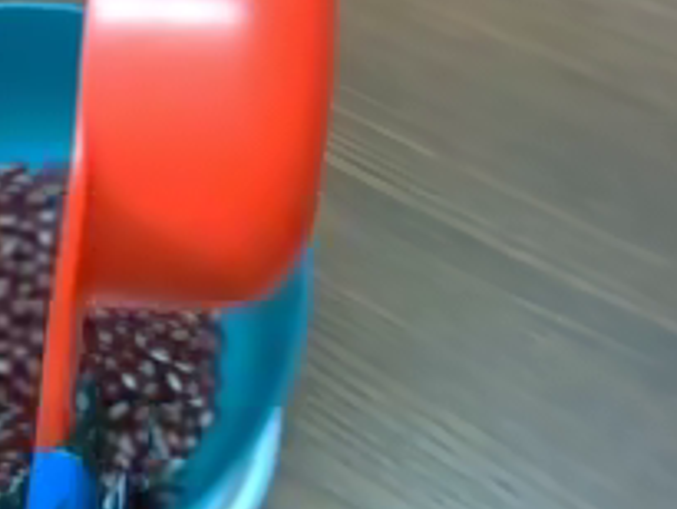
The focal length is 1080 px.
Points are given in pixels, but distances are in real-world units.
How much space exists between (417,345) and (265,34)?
0.843 feet

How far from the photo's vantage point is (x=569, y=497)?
351 mm

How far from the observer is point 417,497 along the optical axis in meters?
0.347

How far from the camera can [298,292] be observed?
0.853 ft

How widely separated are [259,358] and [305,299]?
1.68 inches

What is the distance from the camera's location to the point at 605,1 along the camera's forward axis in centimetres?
44.0

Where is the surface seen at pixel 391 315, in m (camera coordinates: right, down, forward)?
(0.015, 0.020, 0.373)

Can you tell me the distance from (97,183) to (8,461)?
18.7 centimetres

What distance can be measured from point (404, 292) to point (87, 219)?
26.2 centimetres

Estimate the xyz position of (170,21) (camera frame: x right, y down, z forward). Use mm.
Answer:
(-19, -26, 117)

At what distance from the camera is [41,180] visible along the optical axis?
1.082 feet

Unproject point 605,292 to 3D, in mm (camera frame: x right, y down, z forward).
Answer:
(84, 11, 383)

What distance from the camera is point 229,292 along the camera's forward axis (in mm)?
133

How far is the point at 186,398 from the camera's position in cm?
30.3

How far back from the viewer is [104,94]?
4.54 inches

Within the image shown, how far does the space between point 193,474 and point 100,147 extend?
19.0 centimetres

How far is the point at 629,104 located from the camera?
0.419 metres

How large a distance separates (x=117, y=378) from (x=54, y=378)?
8.22 inches
